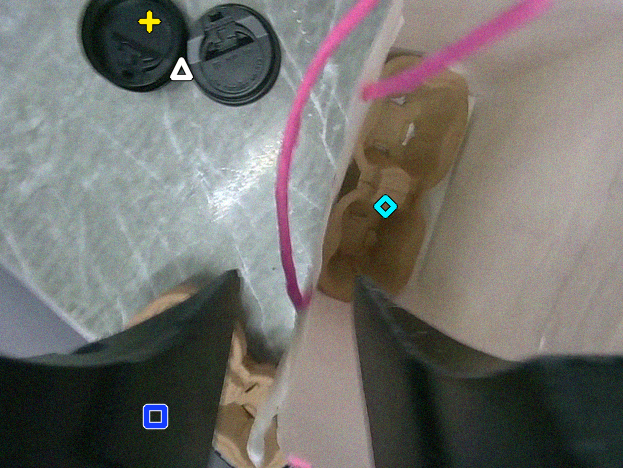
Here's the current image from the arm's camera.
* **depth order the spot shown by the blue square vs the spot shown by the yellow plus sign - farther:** The spot shown by the yellow plus sign
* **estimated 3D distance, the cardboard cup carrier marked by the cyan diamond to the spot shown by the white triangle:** 231 millimeters
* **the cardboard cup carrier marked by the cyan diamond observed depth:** 334 millimeters
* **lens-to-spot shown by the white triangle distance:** 358 millimeters
